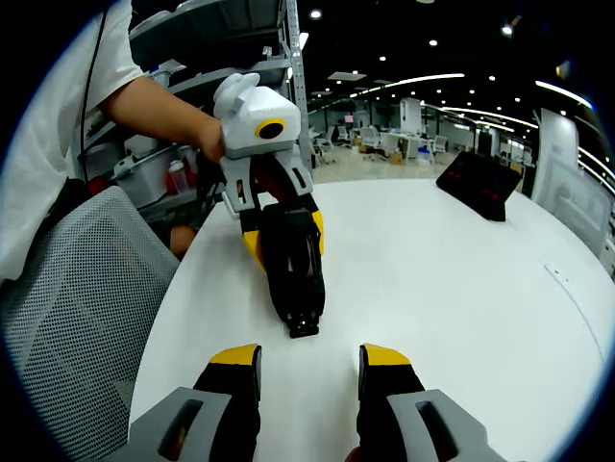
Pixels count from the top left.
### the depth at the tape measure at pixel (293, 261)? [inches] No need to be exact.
~6 inches

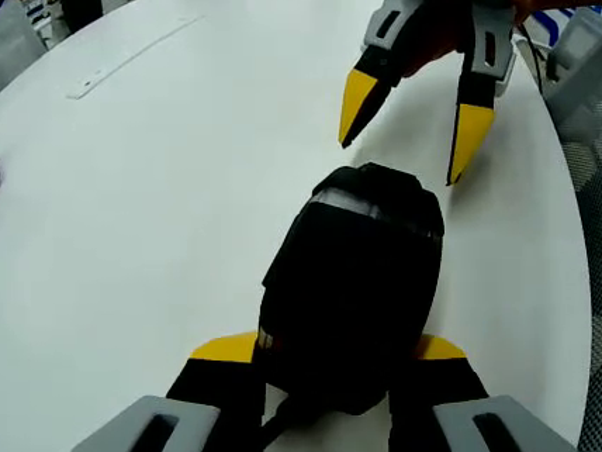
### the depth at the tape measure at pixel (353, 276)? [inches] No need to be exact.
~3 inches

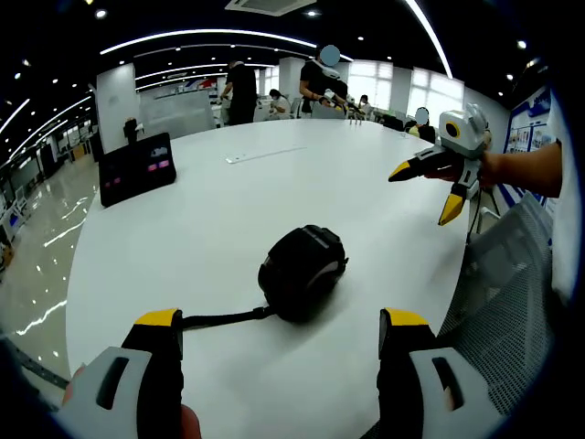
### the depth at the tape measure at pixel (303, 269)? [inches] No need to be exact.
~6 inches

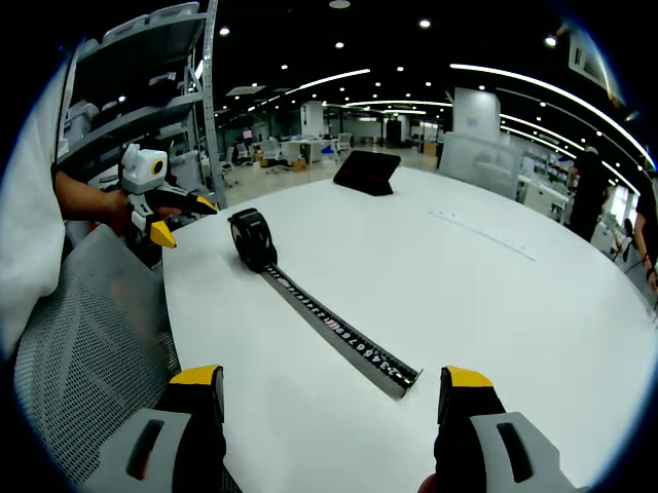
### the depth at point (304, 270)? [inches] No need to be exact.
~12 inches

